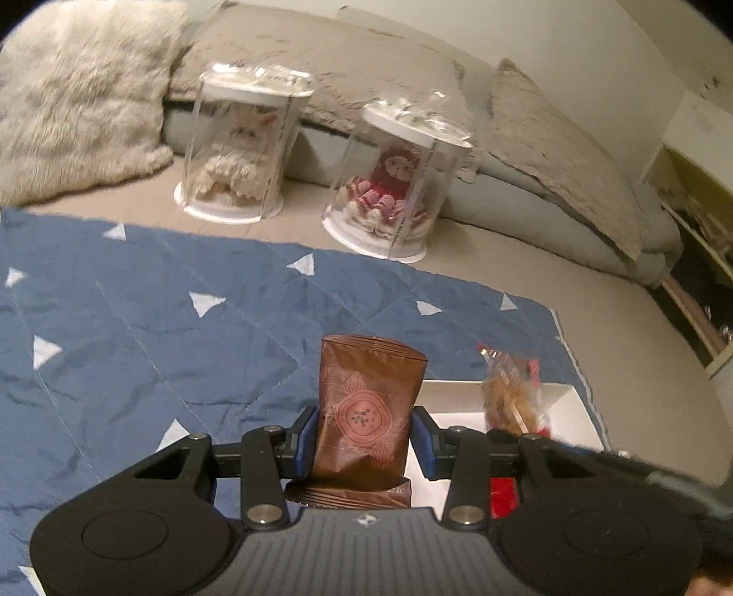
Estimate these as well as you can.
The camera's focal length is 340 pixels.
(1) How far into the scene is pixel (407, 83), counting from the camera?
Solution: 0.613 m.
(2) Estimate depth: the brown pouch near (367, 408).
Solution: 0.131 m.
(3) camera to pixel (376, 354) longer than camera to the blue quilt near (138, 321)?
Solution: No.
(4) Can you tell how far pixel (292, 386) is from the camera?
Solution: 0.311 m.
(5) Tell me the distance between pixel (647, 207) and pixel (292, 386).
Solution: 1.492 m.
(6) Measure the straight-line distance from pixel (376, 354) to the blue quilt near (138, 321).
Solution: 0.276 m.
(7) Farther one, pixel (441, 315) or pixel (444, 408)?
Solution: Pixel (441, 315).
